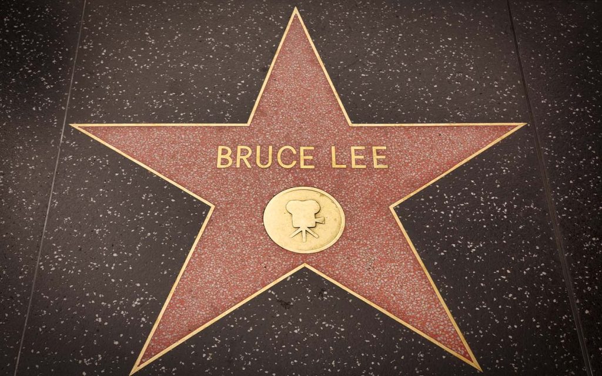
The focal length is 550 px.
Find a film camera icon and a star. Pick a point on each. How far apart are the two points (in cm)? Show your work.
Film camera icon: pixel (304, 217), depth: about 102.7 cm
Star: pixel (248, 192), depth: about 105.3 cm
Gap in the image plane: about 11.5 cm
Depth gap = 105.3 - 102.7 = 2.6 cm
Total distance = sqrt(gap in the image plane^2 + depth gap^2) = sqrt(11.5^2 + 2.6^2) = 11.8 cm
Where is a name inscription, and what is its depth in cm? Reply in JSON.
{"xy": [298, 157], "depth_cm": 108.3}
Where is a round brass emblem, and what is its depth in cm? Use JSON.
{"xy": [304, 220], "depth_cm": 102.6}
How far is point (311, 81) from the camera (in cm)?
112.9
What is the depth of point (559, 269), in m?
1.017
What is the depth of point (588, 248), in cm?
103.0
